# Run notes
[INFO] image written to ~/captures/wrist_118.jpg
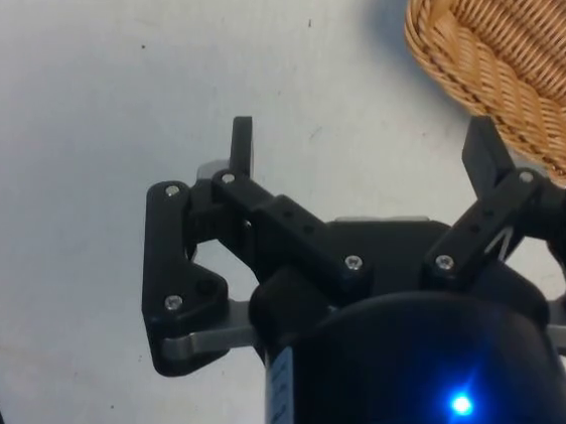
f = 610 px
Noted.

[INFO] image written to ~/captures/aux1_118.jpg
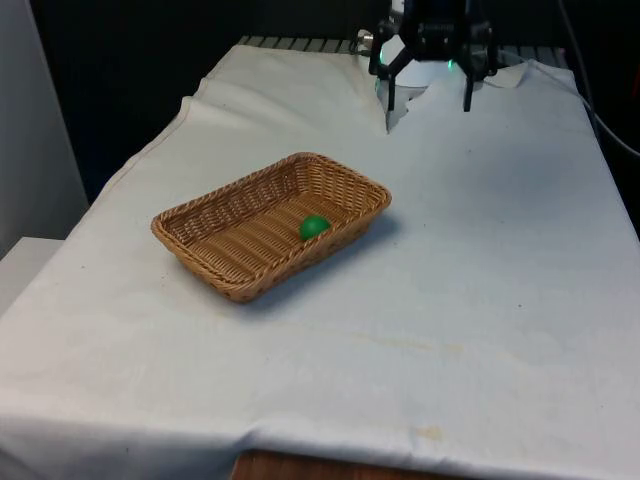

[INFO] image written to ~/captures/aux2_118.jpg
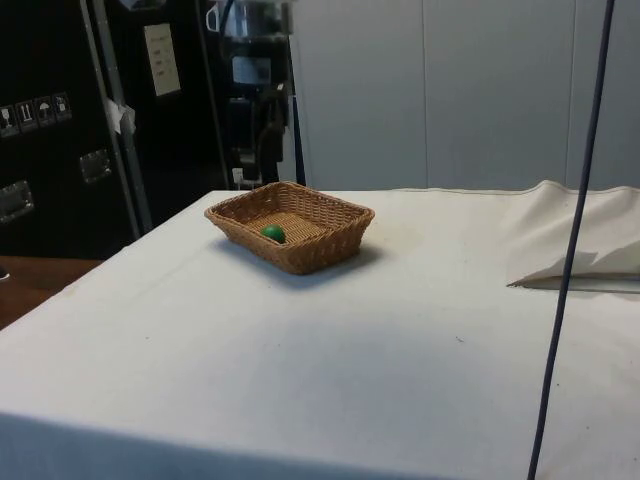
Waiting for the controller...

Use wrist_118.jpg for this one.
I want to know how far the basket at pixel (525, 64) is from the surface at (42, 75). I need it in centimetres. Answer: approximately 33.0 centimeters
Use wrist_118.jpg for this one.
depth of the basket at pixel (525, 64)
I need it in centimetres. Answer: approximately 41.5 centimeters
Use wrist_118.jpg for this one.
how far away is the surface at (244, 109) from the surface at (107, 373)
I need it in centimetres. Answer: approximately 33.0 centimeters
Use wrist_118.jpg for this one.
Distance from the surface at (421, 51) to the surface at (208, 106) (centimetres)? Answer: approximately 16.1 centimeters
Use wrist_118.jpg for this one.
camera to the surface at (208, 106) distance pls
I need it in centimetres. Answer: approximately 44.7 centimeters
